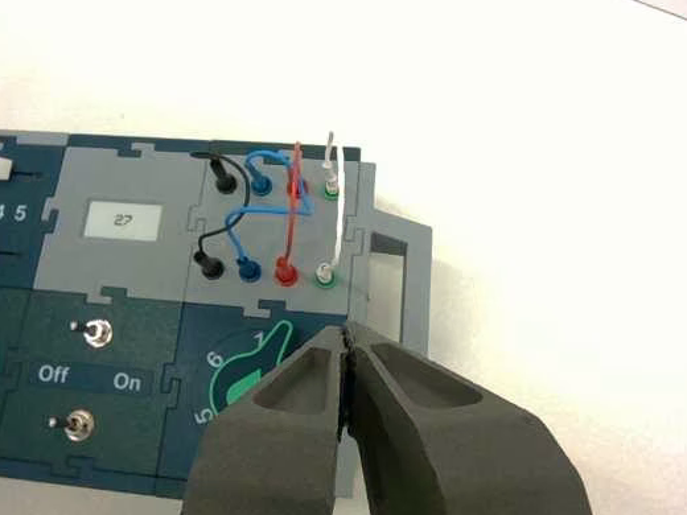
the small display at <123, 221> camera distance = 35.1 cm
depth of the surface at <25, 366> = 32.7 cm
the surface at <41, 454> camera depth = 31.3 cm
